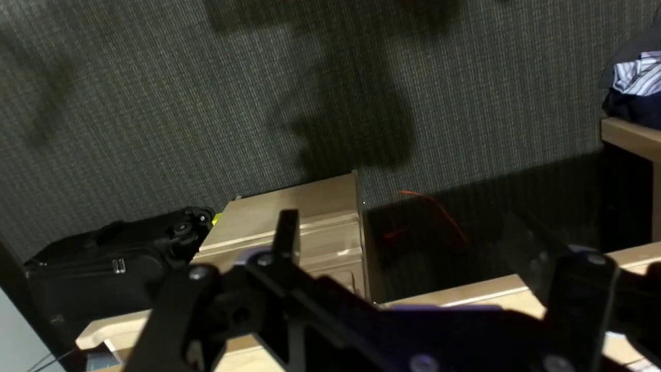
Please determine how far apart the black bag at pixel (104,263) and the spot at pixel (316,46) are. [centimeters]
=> About 84.0 centimeters, straight-line.
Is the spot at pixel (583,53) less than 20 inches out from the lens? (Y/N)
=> N
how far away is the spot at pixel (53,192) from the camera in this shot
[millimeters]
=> Its depth is about 1209 millimeters.
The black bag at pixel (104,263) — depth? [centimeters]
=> Its depth is about 105.6 centimeters.
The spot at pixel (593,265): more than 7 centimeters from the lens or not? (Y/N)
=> Y
